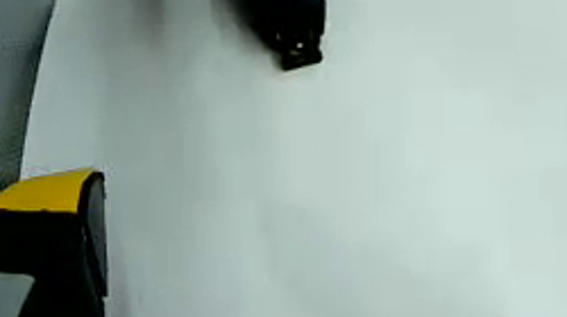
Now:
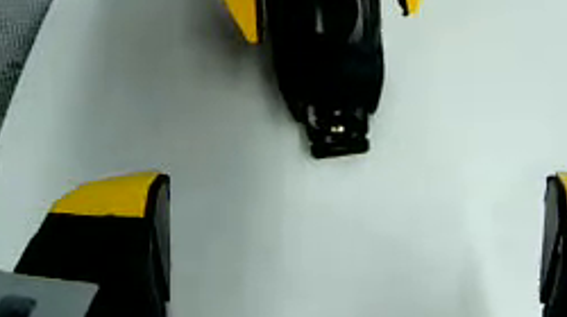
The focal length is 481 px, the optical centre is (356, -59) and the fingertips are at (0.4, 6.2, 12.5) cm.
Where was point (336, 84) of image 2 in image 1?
[294, 14]
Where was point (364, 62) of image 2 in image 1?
out of view
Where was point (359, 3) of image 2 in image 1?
out of view
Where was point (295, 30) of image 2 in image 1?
out of view
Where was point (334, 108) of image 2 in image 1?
[293, 32]
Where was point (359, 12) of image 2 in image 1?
out of view
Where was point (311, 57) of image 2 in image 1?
out of view
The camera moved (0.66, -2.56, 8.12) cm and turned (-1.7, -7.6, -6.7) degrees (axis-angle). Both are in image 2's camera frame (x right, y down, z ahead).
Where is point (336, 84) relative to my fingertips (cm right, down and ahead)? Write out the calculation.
Match in image 1: (294, 14)
Lens distortion: small
With the camera's turn undone = (294, 14) rotated by (1.7, 7.6, 6.7) degrees = (351, -5)
Disparity in y = -5 - 84 = -89 px
Pixels from centre = -5 - (-59) = 54 px
Depth = (focal length × move down - pixels from centre × move ahead) / disparity = (481 × (-2.56) - 54 × 8.12) / (-89) = (-1231.36 - 438.48) / (-89) = -1669.84 / (-89) = 18.8 cm
Right of the camera ≈ -0.8 cm
Down from the camera ≈ 5.8 cm
Offset = (right, down, depth) - fingertips = (-0.8, 5.8, 18.8) - (0.4, 6.2, 12.5) = (-1.2, -0.4, 6.3) cm
Between the fingers? no
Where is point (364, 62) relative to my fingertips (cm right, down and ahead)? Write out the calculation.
Match in image 1: out of view, so can't triangulate
Estimated depth ≈ 17.9 cm
Right of the camera = (x - centre x) × depth / focal length = (364 - 356) × 17.9 / 481 = 0.3 cm
Down from the camera = (y - centre y) × depth / focal length = (62 - (-59)) × 17.9 / 481 = 4.5 cm
Offset = (right, down, depth) - fingertips = (0.3, 4.5, 17.9) - (0.4, 6.2, 12.5) = (-0.1, -1.7, 5.4) cm
Between the fingers? no
